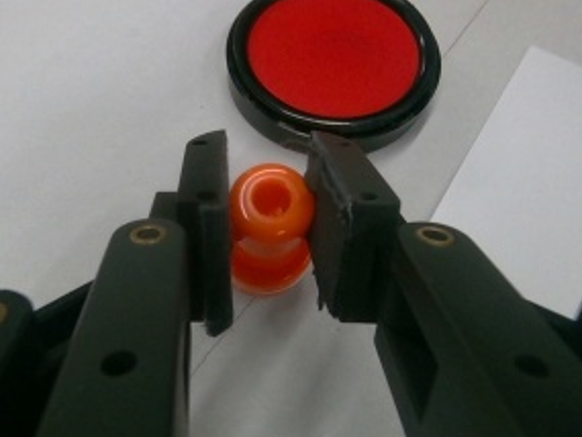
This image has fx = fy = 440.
Find the distance between pixel (78, 107) and the camera. A rough figure will do. Tell me briefly.
Approximately 14 cm.
am i right that pixel (29, 37) is further from camera than the small orange stamp at (270, 229)
Yep
depth check: pixel (464, 113) vs pixel (27, 182), which is farther
Tell me briefly.
Looks like pixel (464, 113).
the depth at pixel (158, 90)? A rough figure will do. Tell me briefly.
It's 15 cm away.
I'd like the distance from the camera to pixel (88, 105). A rough figure will do. Tell me briefly.
Depth: 14 cm.
how far away is pixel (356, 158) from the camera in this shot
A rough figure will do. Tell me briefly.
Close to 10 cm.
Give me the direct distance from the small orange stamp at (270, 229) to pixel (464, 113). A rough figure will do. Tell me briefly.
9 cm
Find the real distance, not the image one, between pixel (27, 182) and pixel (88, 105). A rough figure will do. Tell me briefly.
It comes to 3 cm.
